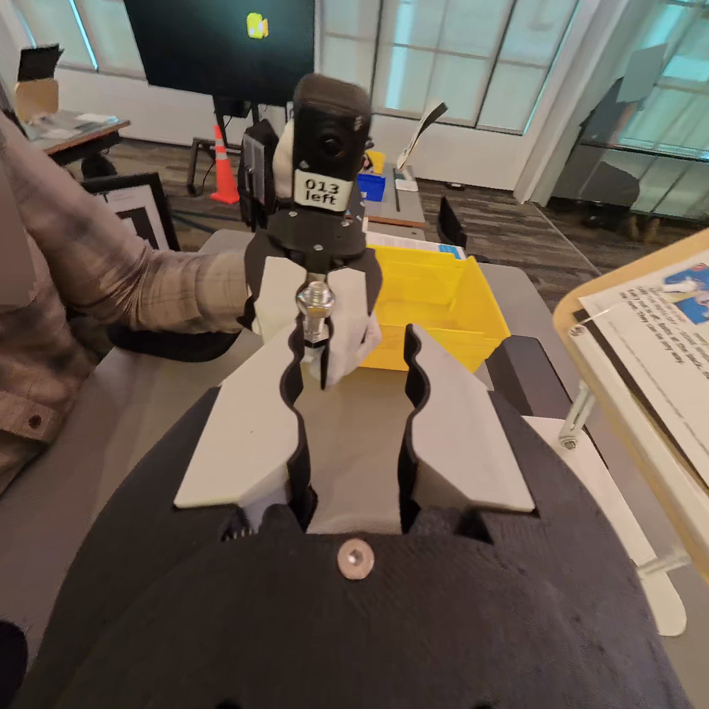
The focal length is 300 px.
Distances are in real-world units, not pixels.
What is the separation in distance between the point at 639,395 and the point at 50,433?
1.835 ft

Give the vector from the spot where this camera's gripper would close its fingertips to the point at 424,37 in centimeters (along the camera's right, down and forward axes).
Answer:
(87.3, -391.6, 354.0)

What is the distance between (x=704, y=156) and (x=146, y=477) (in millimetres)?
6674

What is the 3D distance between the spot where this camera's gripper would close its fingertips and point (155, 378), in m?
0.376

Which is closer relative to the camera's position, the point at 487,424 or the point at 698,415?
the point at 487,424

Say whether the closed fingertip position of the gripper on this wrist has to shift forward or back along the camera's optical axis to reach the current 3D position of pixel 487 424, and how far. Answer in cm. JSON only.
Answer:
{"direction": "back", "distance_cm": 7.2}

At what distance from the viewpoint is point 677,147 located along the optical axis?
3.990 meters

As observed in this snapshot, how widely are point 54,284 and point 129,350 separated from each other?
0.397 ft

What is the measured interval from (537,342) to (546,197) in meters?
5.302

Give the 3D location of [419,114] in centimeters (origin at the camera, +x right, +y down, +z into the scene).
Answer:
(92.3, -342.2, 423.7)

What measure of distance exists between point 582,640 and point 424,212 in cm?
431.1

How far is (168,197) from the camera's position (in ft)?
10.740

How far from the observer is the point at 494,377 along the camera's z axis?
47.7cm

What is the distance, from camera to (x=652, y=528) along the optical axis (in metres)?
0.340

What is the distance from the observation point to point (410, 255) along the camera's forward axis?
1.725 ft

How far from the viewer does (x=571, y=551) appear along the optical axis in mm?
54

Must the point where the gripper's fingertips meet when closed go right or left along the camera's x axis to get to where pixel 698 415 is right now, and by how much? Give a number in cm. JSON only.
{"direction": "right", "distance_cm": 24.3}

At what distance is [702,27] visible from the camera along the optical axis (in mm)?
3283

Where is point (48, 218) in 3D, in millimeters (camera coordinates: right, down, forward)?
(-304, -135, 296)

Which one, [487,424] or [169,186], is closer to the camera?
[487,424]

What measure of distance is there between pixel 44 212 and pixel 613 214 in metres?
6.141

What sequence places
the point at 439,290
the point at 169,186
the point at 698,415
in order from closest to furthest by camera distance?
the point at 698,415, the point at 439,290, the point at 169,186

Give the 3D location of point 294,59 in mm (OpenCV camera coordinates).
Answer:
(-546, -2703, 2724)

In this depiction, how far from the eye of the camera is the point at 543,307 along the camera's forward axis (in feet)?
2.085

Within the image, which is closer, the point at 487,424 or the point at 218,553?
the point at 218,553

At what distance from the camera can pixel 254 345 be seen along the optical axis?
18.48 inches

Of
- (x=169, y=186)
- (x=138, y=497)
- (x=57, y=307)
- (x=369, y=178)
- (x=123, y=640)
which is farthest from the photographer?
(x=169, y=186)
